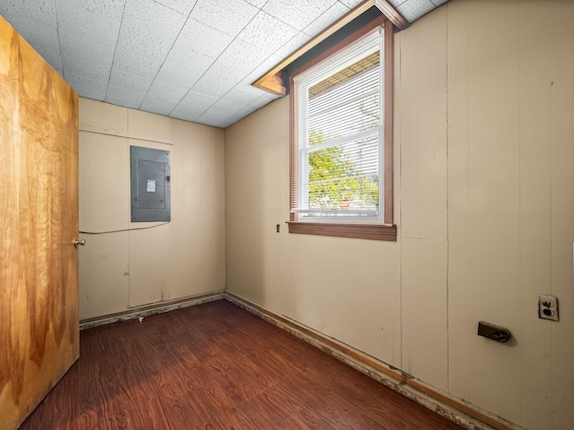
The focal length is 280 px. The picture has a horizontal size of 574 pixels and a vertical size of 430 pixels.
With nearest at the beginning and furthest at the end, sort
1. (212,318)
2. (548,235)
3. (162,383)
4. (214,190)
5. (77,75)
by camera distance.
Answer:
(548,235)
(162,383)
(77,75)
(212,318)
(214,190)

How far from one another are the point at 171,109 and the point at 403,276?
10.3 ft

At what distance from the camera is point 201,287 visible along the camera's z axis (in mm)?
3879

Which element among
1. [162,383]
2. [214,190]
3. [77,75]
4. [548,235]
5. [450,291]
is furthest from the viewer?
[214,190]

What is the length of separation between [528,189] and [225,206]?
3414mm

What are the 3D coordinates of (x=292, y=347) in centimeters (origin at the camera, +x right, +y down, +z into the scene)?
(5, 123, 257)

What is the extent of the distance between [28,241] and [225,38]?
6.09ft

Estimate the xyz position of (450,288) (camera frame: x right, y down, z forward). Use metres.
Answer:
(1.00, 0.45, 1.71)

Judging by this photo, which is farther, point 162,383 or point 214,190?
point 214,190

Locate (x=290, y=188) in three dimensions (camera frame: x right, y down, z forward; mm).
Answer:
(36, -277, 2874)

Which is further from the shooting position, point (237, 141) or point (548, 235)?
point (237, 141)

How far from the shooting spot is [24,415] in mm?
1636

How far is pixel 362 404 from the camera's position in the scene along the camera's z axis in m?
1.80

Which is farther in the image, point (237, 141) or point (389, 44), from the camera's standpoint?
point (237, 141)

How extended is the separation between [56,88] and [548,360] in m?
3.40

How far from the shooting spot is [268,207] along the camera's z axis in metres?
3.25

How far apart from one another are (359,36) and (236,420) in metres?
2.76

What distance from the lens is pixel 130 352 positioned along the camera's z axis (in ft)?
8.14

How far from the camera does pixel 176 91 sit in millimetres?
2856

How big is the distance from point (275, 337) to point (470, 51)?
2732 mm

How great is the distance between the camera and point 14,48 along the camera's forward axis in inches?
60.6

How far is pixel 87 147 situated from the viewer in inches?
120

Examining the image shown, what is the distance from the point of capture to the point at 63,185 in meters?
2.06
